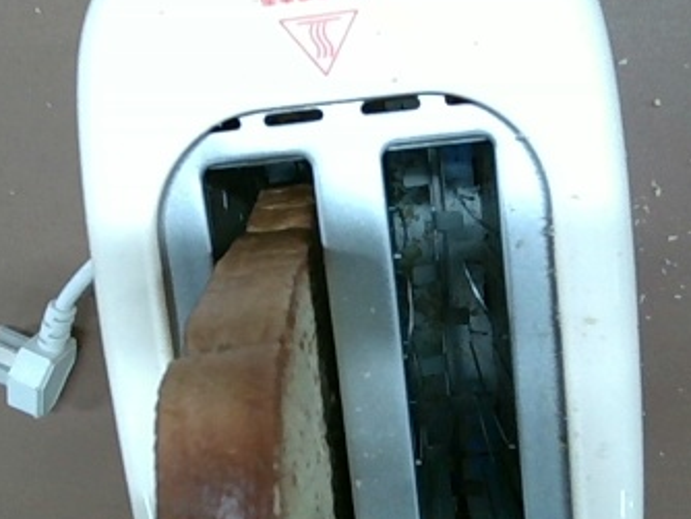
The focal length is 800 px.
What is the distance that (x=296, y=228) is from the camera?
0.195m

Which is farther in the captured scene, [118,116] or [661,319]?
[661,319]

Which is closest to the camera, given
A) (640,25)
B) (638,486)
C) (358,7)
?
(358,7)

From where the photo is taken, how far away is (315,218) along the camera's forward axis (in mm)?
195

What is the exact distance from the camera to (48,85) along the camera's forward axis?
1.115 ft

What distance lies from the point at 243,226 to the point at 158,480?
0.283ft

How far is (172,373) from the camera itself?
0.440 feet

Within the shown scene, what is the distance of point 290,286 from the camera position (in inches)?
6.36

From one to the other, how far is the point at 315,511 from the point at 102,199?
0.085 metres

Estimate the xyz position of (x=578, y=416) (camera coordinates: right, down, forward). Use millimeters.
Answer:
(54, 36, 184)

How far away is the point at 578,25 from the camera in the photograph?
0.571ft

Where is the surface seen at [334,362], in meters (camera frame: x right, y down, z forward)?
(-0.003, 0.025, 0.196)

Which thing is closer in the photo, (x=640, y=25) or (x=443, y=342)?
(x=443, y=342)

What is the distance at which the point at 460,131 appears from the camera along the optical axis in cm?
18.0

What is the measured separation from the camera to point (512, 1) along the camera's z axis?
17.2 centimetres

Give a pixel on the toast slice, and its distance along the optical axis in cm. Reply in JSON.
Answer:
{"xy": [245, 478], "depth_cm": 12.3}

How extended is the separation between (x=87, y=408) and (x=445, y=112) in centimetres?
25.0

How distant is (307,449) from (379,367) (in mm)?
42
